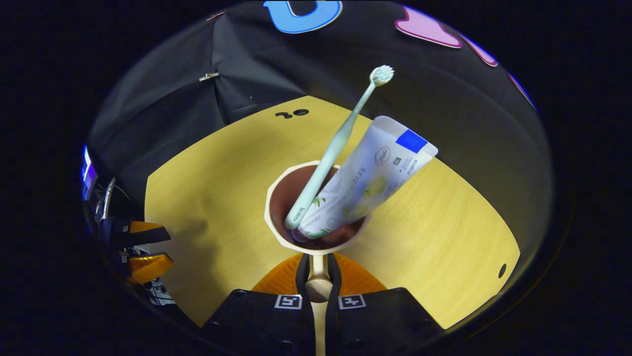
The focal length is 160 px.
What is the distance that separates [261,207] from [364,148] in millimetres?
243

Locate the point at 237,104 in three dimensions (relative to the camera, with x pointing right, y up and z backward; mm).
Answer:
(-429, 480, -692)

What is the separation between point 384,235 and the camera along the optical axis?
0.229m

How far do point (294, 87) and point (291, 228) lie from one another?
644mm

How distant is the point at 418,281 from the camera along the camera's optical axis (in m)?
0.164

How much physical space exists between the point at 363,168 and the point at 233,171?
34.0 centimetres

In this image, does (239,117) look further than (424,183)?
Yes

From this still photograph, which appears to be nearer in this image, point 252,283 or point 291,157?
point 252,283

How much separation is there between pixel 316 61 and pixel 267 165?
0.423 metres

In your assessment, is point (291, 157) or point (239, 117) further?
point (239, 117)

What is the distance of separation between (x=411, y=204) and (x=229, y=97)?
957 mm

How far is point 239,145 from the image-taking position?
402 millimetres

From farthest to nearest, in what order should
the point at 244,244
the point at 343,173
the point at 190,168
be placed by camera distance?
the point at 190,168, the point at 244,244, the point at 343,173

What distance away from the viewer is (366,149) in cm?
7.6

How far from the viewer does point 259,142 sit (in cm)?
40.3

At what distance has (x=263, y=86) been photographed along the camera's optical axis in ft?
1.862

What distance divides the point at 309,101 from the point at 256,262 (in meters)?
0.608

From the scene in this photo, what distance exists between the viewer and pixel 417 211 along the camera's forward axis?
0.248 metres

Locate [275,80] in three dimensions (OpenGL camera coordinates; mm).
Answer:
(-174, 490, -527)

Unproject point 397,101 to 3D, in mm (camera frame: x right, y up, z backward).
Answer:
(205, 230, -313)

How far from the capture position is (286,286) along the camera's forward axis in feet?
0.249

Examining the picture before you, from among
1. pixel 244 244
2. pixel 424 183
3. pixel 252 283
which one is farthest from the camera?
pixel 424 183

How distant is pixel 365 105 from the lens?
416mm
